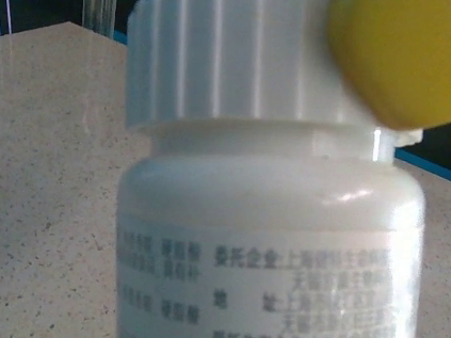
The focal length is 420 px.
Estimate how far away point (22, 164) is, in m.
0.361
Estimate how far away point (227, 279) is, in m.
0.048
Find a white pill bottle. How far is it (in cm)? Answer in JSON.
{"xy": [269, 270], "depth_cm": 4.7}
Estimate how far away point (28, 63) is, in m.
0.508
